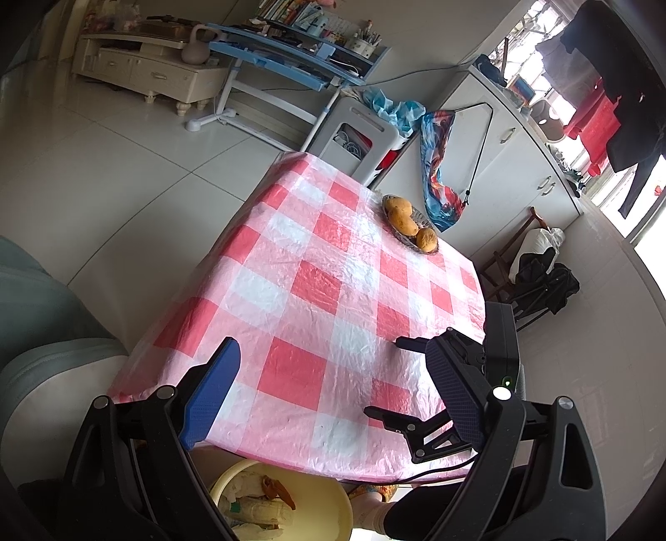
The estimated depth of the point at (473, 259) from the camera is 61 inches.
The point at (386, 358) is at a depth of 11 inches.
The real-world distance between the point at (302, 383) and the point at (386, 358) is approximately 4 inches.
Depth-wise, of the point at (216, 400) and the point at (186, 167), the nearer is the point at (216, 400).
